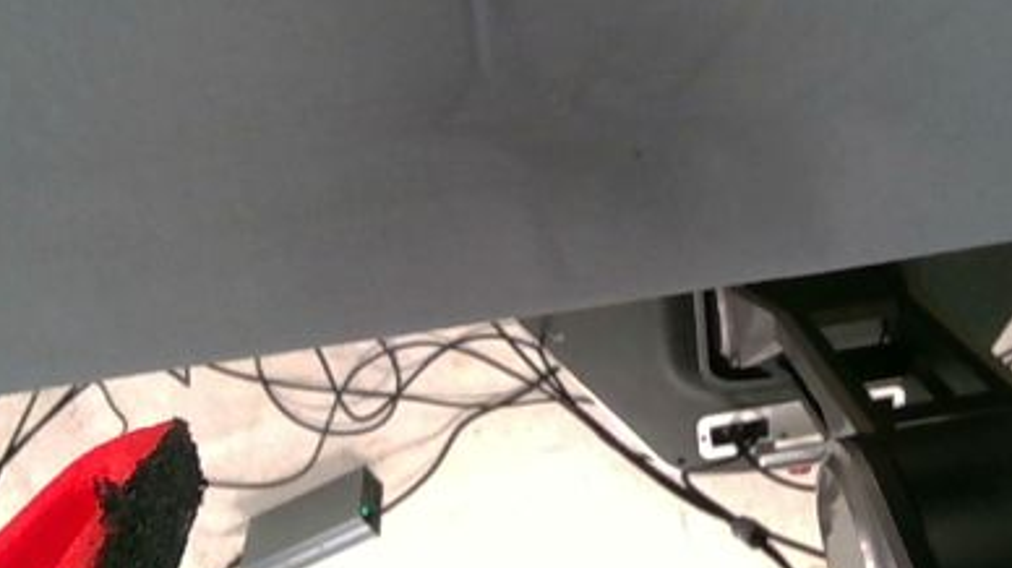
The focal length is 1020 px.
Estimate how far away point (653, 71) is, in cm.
22.1
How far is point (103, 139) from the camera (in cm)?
21.9
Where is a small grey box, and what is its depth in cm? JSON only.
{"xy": [311, 527], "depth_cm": 141.6}
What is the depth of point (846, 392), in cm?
64.8
